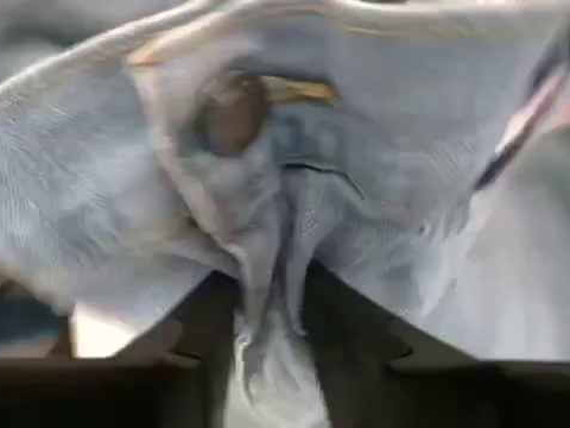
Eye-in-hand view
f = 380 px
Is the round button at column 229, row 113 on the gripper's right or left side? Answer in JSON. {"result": "left"}
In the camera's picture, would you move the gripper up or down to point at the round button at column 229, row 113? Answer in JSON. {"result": "up"}
